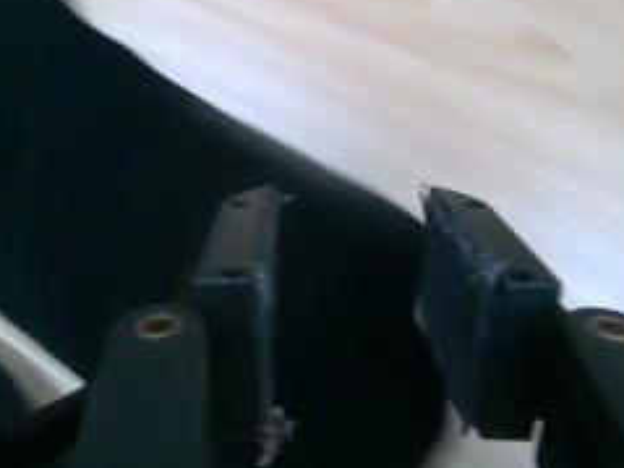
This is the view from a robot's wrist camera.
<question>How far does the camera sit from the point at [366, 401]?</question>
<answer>Looks like 5.3 in.</answer>
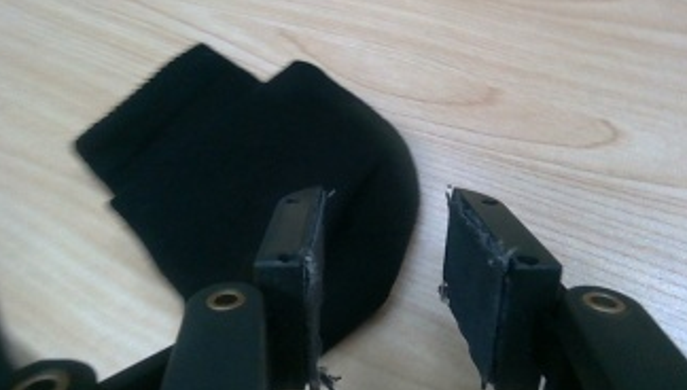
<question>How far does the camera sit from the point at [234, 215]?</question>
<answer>Looks like 6.5 in.</answer>
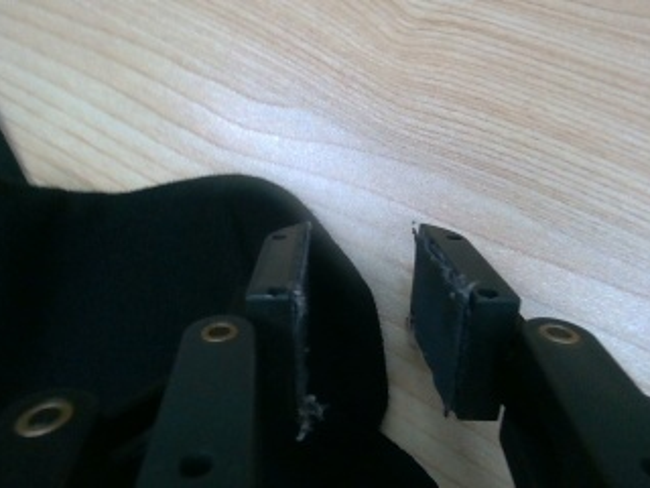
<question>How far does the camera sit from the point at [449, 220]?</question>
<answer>Looks like 4.7 in.</answer>
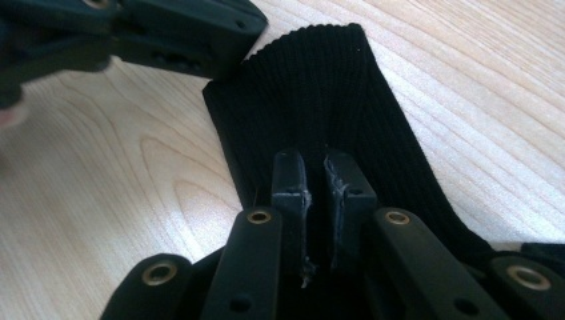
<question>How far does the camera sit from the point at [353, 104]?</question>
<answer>Looks like 3.9 in.</answer>
